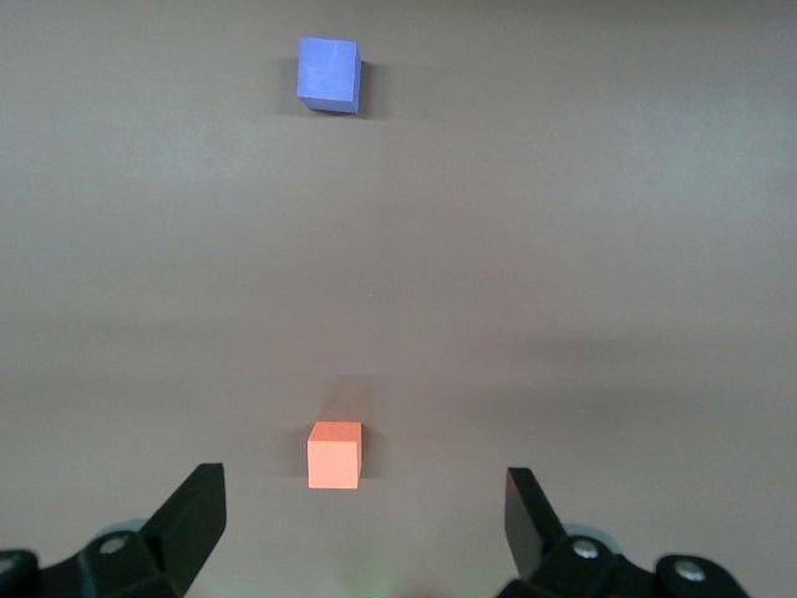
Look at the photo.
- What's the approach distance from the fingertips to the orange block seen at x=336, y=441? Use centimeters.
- Roughly 40.9 cm.
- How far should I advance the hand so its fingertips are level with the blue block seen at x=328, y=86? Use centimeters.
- Roughly 36.8 cm.
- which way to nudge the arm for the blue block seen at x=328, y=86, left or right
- Left.
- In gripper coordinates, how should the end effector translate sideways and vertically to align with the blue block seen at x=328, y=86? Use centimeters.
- 6.3 cm to the left, then 24.3 cm up.
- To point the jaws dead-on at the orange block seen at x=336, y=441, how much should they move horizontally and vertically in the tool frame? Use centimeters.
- 6.4 cm to the left, then 16.0 cm down.
